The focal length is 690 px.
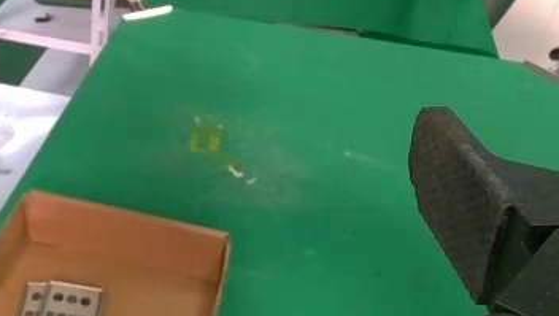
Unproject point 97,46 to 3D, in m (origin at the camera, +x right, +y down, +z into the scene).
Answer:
(-0.252, -0.154, 0.928)

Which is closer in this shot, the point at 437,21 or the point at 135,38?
the point at 135,38

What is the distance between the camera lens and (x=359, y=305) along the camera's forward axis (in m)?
0.611

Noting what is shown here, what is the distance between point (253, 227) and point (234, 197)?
1.61 inches

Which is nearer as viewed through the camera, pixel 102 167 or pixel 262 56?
pixel 102 167

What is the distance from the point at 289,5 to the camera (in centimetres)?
147.5

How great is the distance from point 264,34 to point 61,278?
0.485m

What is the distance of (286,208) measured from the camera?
2.243 ft

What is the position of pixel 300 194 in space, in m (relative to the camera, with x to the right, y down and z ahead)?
(0.018, 0.035, 0.703)

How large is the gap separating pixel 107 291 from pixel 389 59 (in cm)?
52.3

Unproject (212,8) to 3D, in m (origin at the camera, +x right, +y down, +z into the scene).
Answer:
(-0.145, -0.318, 1.458)

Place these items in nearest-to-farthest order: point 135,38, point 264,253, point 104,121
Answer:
point 264,253, point 104,121, point 135,38

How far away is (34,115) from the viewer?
92.1cm

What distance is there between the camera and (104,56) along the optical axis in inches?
32.93

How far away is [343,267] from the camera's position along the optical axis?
2.102 ft

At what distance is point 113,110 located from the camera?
0.756 metres

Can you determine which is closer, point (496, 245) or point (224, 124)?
point (496, 245)

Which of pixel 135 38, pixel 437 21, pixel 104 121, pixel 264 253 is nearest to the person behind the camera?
pixel 264 253

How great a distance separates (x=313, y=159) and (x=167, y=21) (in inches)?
12.74

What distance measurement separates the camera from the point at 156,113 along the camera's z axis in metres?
0.767

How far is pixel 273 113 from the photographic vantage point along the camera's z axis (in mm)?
804

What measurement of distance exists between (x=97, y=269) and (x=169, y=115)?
0.766ft

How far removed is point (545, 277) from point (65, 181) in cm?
59.9
